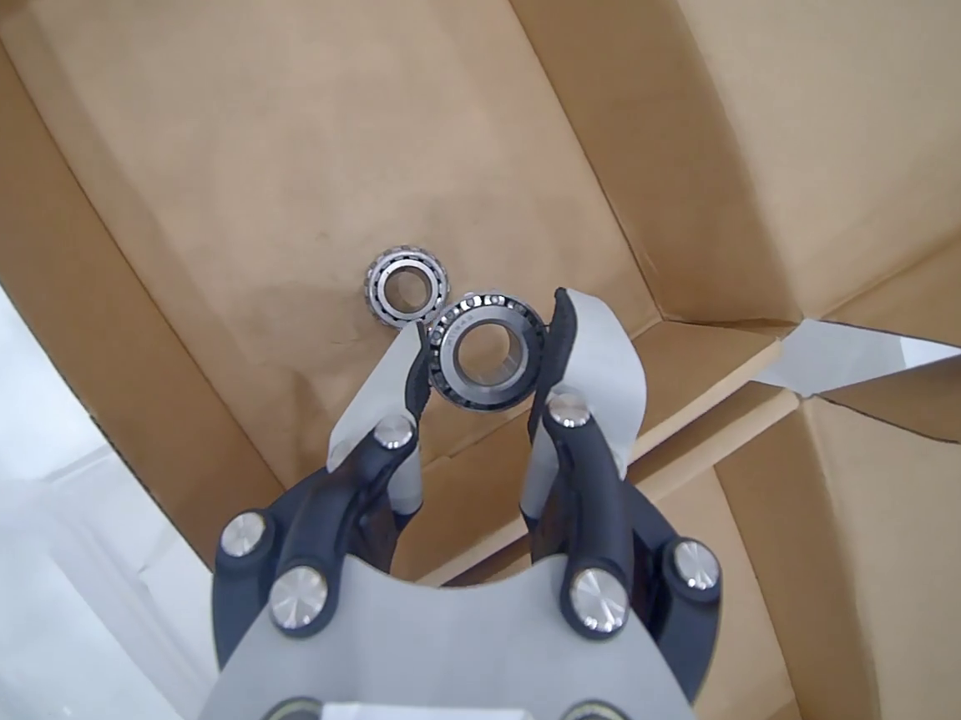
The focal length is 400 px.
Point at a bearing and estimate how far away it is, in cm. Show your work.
Location: (486, 397)
Endpoints: (487, 294), (487, 411)
Apparent size = 411 - 294 = 117 px
True size ≈ 3.6 cm
Distance = focal length * true size / apparent size = 400 * 3.6 / 117 = 12.3 cm
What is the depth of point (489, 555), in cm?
12.7
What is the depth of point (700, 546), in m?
0.066
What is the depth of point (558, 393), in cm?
8.9
